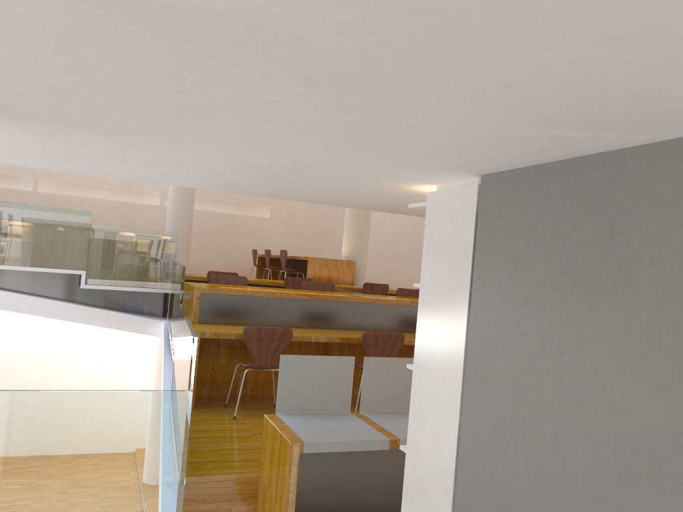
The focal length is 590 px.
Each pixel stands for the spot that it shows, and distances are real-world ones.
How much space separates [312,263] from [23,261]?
379 centimetres

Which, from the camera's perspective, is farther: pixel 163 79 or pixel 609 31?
pixel 163 79

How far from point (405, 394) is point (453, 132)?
247 centimetres

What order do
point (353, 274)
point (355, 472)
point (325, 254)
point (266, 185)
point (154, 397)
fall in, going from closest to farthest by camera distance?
1. point (266, 185)
2. point (154, 397)
3. point (355, 472)
4. point (353, 274)
5. point (325, 254)

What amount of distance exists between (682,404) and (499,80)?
801 mm

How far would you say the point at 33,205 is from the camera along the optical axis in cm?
725

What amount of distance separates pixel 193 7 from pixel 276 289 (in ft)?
16.7

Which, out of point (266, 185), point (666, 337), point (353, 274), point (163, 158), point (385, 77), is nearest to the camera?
point (385, 77)

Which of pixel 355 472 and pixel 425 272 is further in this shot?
pixel 355 472

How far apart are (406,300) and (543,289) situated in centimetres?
417

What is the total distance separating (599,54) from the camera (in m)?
0.89

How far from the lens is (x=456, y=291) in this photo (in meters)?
2.11

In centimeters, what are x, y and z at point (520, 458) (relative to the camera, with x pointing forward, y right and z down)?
(172, 52, 59)

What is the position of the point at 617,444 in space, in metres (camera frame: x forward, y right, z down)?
(1.41, 0.66, 0.45)

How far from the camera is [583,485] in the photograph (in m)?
1.49

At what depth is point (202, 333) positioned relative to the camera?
4545mm

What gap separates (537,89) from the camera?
3.54 feet

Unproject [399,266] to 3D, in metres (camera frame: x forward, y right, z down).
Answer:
(11.50, 1.14, 0.20)

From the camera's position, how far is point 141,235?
7.82 metres

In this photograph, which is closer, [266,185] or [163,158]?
[163,158]

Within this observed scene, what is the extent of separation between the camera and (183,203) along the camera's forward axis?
9770 mm

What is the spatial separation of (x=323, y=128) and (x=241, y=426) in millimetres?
3165

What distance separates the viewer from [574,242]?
1593 millimetres
